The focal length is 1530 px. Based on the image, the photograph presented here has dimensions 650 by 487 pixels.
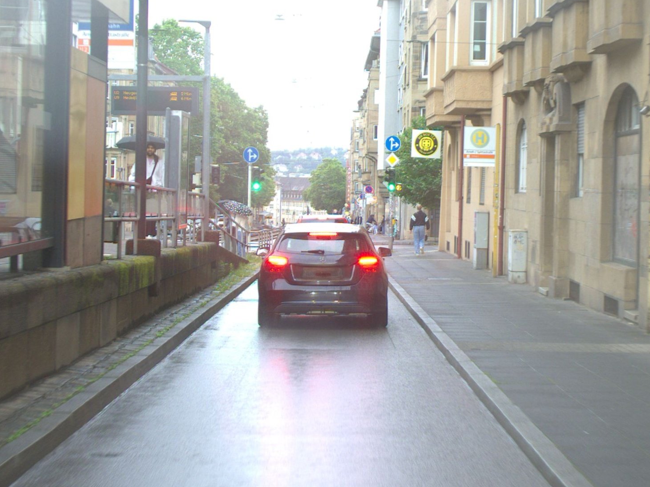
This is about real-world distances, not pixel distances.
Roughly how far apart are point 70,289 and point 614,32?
36.2ft

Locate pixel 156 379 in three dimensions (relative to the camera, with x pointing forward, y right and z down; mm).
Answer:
(14181, -1555, 1254)

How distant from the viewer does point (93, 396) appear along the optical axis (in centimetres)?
1187

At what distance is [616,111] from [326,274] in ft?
19.0

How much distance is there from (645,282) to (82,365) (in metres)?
9.84

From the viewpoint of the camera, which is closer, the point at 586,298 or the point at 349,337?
the point at 349,337

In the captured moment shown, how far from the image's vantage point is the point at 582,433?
34.2 feet

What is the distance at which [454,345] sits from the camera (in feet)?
57.5

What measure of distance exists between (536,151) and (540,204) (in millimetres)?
2533

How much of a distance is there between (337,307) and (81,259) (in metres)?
6.53

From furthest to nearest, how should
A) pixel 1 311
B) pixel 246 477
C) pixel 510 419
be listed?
pixel 510 419, pixel 1 311, pixel 246 477

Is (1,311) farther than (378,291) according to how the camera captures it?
No

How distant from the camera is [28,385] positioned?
37.4 ft

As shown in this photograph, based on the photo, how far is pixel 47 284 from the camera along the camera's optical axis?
11981 millimetres

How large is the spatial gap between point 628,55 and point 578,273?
5.22 metres

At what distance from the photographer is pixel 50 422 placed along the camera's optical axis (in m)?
10.4

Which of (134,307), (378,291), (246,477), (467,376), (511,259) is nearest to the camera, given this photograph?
(246,477)

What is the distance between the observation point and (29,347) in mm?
11378

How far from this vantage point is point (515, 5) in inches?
1516

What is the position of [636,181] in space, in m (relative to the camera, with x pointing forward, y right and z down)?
(22.34, 4.57, -0.91)

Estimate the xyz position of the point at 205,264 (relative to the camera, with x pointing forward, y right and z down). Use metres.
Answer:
(24.44, -1.90, 0.34)

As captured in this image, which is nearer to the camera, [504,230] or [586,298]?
[586,298]

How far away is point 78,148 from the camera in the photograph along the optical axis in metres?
13.6
